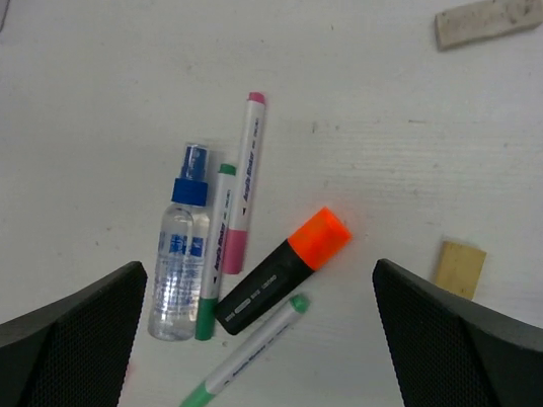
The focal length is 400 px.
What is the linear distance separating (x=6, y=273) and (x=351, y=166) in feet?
0.952

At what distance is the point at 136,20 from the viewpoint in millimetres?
297

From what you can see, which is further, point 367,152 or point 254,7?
point 254,7

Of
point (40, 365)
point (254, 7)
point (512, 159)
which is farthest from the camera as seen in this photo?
point (254, 7)

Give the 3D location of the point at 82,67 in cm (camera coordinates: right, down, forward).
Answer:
(-14.7, -10.6, 30.8)

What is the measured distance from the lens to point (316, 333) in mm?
258

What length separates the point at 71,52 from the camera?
311 mm

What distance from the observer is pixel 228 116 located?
277 mm

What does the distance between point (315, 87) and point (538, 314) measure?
0.190m

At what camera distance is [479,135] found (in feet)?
0.782

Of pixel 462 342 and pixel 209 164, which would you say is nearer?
pixel 462 342

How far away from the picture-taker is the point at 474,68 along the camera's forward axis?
0.787 feet

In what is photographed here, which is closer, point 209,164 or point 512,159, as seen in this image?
point 512,159

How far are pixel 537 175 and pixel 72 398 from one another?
0.825ft

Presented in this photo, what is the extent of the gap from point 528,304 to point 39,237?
0.348 metres

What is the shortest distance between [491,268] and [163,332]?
207mm

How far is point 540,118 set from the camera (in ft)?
0.757

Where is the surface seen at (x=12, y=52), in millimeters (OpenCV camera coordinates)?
(-214, -125, 325)

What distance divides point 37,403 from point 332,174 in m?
0.210

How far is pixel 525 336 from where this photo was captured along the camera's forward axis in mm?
77

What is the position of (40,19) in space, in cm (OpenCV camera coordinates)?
(-18.7, -14.8, 31.9)

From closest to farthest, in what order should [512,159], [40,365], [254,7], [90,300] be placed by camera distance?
[40,365] → [90,300] → [512,159] → [254,7]

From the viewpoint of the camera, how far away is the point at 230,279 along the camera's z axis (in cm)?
27.4
